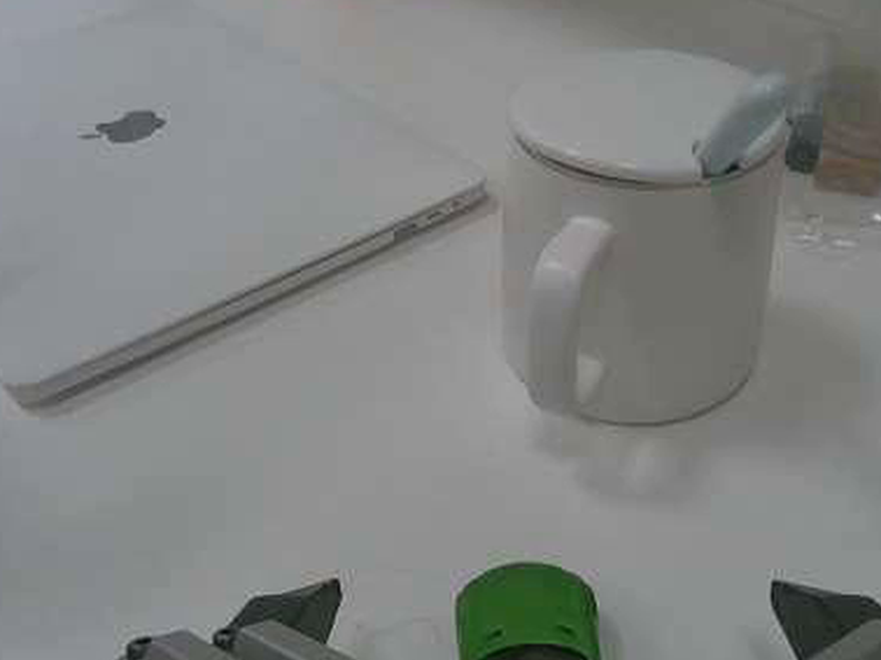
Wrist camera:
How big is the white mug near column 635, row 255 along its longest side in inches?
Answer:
approximately 4.8 in
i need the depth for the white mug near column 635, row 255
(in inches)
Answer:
approximately 10.3 in
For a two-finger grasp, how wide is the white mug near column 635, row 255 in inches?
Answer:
approximately 3.3 in
